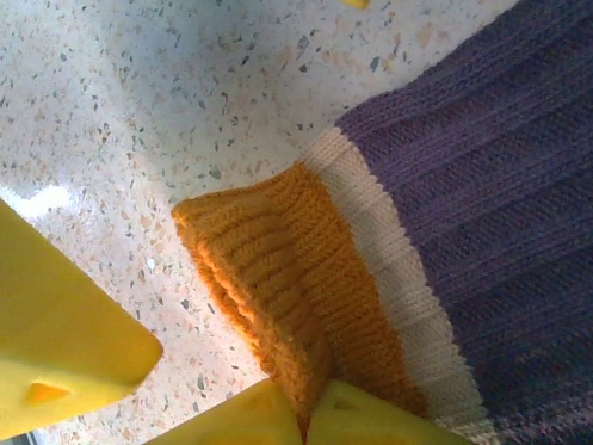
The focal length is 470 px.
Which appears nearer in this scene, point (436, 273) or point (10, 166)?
point (436, 273)

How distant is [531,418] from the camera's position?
0.082m

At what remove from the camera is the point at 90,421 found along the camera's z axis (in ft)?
0.538

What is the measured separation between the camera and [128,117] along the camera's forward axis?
153 mm

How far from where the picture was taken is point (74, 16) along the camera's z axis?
0.561ft

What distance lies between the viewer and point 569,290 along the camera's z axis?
77 millimetres

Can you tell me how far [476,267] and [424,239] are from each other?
1.2 centimetres

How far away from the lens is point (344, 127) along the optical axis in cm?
10.0

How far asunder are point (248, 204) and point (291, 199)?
13 mm

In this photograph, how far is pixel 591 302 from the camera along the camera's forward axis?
0.076 metres

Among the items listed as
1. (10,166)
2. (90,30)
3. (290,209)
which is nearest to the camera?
(290,209)

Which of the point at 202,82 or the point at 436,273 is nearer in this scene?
the point at 436,273

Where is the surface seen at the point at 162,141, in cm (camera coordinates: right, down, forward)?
(-4.1, -2.5, 14.4)

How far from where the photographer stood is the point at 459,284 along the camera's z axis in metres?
0.086

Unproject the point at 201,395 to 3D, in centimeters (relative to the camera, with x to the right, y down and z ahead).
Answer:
(-2.8, 5.0, 13.4)

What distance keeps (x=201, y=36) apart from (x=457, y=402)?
0.116 metres

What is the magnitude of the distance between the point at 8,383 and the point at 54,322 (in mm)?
12

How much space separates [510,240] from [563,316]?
0.016 m

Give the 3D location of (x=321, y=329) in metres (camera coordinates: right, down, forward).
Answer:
(0.005, 0.021, 0.092)

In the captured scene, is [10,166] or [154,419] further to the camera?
[10,166]

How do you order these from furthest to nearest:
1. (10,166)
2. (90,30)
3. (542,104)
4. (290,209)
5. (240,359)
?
(10,166) > (90,30) > (240,359) > (290,209) > (542,104)

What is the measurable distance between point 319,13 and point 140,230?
0.085 meters

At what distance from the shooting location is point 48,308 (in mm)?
79
